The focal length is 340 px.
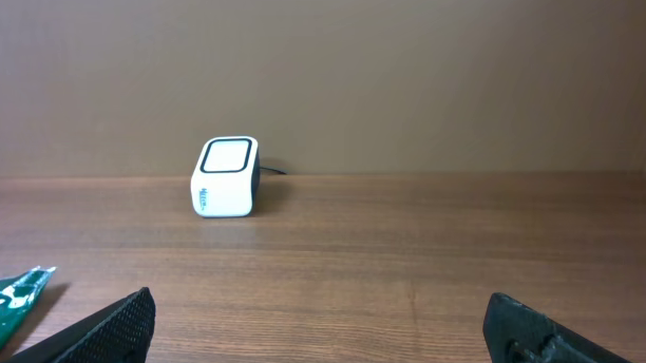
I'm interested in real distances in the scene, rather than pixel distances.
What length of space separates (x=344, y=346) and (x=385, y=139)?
0.384 m

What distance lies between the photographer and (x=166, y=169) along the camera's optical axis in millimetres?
657

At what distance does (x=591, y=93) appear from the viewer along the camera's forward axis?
1.780ft

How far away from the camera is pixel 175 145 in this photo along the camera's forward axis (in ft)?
2.076

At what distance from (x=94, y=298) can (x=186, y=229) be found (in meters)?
0.143

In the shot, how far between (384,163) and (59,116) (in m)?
0.605

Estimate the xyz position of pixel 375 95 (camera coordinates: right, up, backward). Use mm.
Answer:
(87, 142, -569)

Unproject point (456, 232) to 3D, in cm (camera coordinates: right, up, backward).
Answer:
(17.5, -6.7, -44.9)

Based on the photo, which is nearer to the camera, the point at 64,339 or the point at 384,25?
the point at 64,339

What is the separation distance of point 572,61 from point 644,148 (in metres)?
0.210

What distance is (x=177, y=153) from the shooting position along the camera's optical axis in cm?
64.0

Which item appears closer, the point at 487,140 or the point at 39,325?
the point at 39,325

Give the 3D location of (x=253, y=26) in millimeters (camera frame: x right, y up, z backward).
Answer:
(-108, 242, -534)

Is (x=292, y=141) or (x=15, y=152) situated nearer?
(x=292, y=141)

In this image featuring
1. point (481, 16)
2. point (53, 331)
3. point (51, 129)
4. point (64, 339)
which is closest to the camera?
point (64, 339)

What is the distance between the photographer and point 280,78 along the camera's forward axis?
56.7 cm

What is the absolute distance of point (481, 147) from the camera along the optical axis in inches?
23.44

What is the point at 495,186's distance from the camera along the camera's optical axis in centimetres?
56.4

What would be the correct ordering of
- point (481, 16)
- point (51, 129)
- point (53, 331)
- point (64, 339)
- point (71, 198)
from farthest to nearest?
point (51, 129), point (71, 198), point (481, 16), point (53, 331), point (64, 339)

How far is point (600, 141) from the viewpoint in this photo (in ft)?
1.890

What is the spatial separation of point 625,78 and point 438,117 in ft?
0.926

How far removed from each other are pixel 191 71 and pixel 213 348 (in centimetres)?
44.7

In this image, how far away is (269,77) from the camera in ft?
1.860
